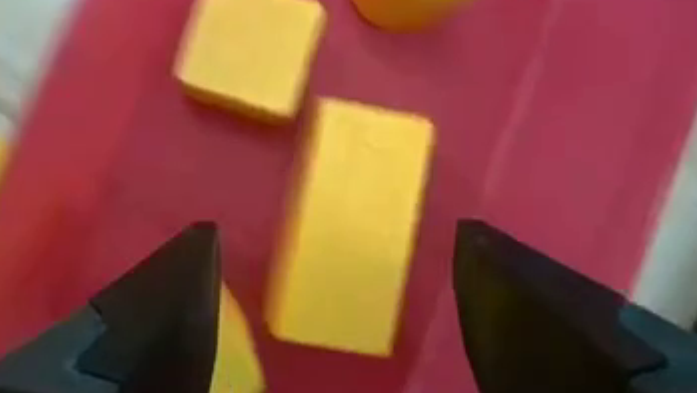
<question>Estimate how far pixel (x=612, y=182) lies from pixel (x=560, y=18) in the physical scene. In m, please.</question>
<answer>Around 0.063 m, point to point.</answer>
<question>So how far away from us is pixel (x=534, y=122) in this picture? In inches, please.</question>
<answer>Depth: 8.0 in.</answer>
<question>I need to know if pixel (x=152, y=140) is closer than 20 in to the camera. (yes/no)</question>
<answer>yes</answer>
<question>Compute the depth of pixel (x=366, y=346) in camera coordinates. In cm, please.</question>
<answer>The camera is 15.6 cm from pixel (x=366, y=346).</answer>
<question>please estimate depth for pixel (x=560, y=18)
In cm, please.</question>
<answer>20.5 cm or so.</answer>
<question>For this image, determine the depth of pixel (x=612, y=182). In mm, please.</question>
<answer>Its depth is about 169 mm.</answer>
